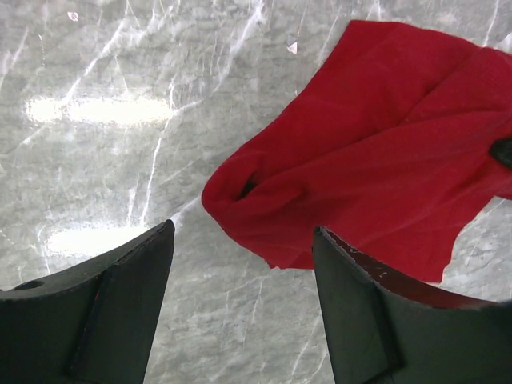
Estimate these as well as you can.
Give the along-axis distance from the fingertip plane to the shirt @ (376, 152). 9.5 centimeters
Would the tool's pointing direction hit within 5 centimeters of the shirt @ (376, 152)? no
